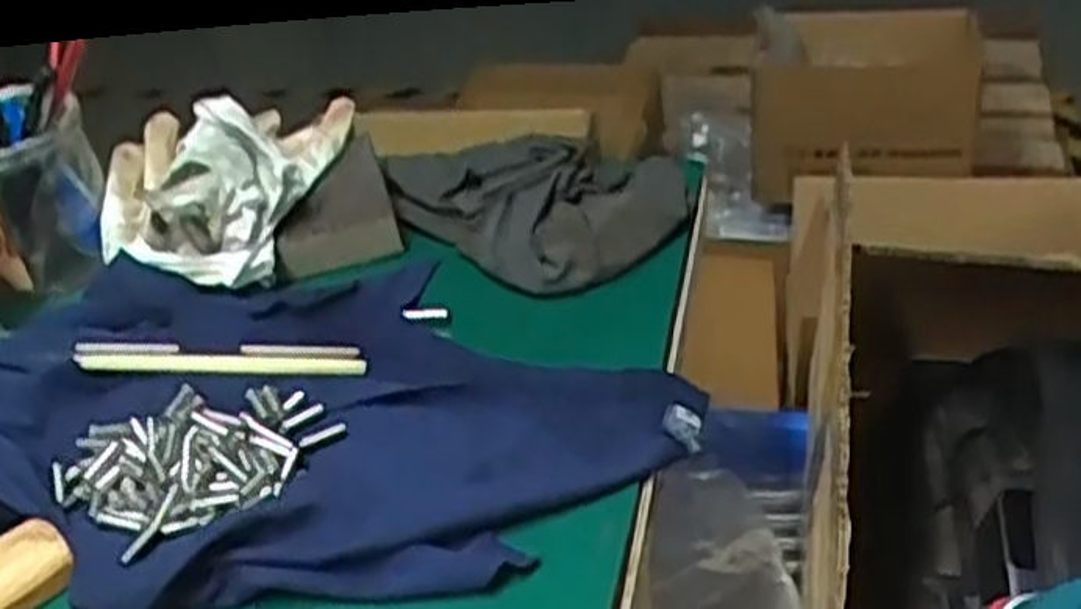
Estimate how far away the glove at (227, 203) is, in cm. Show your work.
Endpoints: (110, 157), (338, 156)
Real size ≈ 12.7 cm
Apparent size = √((338 − 110)² + (157 − 156)²) = 228 px
Focal length ≈ 1140 px
Depth = focal length × real size / apparent size = 1140 × 12.7 / 228 = 63.5 cm
